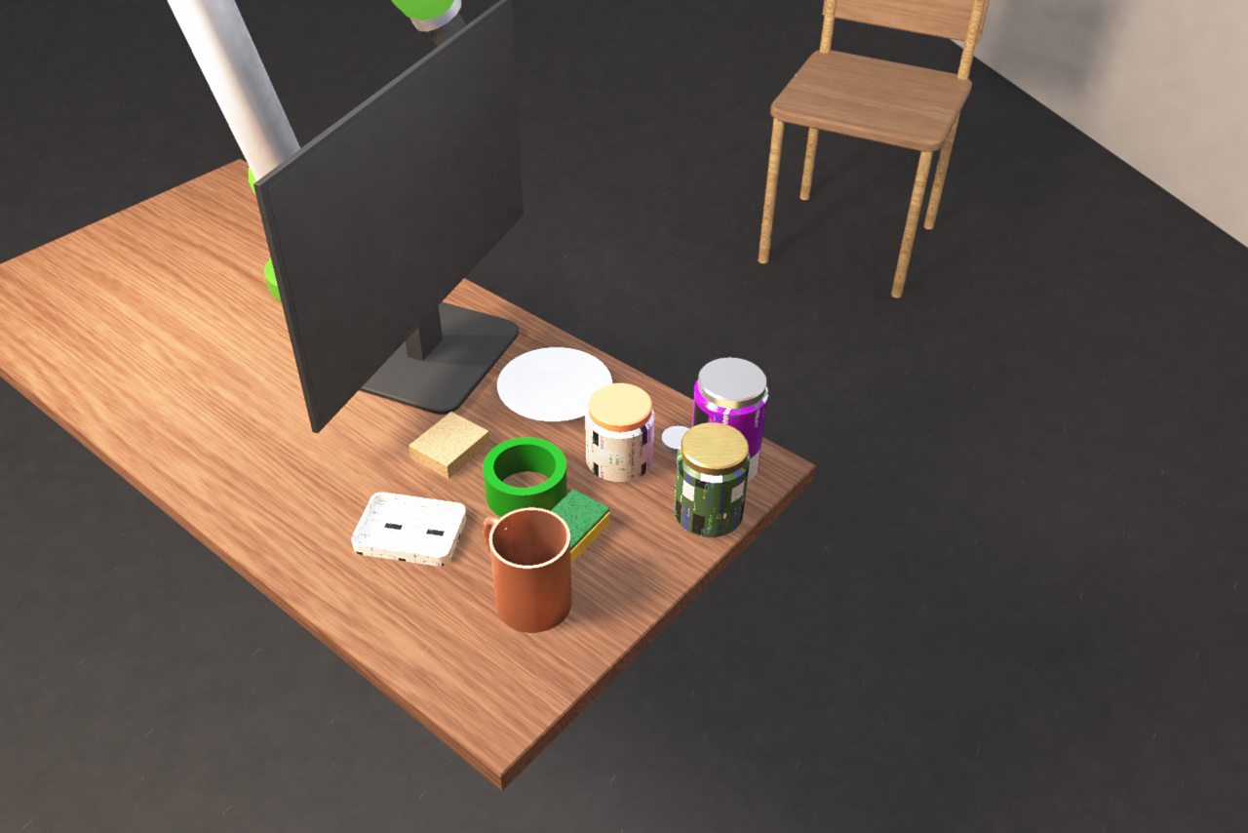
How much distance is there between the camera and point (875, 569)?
2.25 m

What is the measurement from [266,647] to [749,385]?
48.46 inches

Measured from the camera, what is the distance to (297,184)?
115.9 centimetres

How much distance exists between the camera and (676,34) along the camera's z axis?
4.25 m

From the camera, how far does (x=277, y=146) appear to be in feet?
4.96

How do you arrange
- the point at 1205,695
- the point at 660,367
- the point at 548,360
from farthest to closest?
1. the point at 660,367
2. the point at 1205,695
3. the point at 548,360

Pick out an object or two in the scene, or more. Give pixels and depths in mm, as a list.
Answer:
- tray (409, 529): 1320 mm

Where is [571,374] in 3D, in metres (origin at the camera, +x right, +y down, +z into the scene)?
(-0.073, -0.059, 1.541)

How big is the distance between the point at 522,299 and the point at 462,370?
142.0 centimetres

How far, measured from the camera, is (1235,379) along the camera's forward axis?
2.72 m

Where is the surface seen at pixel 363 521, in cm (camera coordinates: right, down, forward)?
(-31.2, 12.5, 131.5)

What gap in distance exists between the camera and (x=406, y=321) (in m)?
1.45

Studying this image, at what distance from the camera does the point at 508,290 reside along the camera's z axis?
9.728ft

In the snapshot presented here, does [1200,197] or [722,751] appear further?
[1200,197]

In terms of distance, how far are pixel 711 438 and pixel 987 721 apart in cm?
103.9

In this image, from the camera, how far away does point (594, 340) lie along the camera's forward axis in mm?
2803

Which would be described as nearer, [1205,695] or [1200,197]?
[1205,695]

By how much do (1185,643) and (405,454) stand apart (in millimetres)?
1578
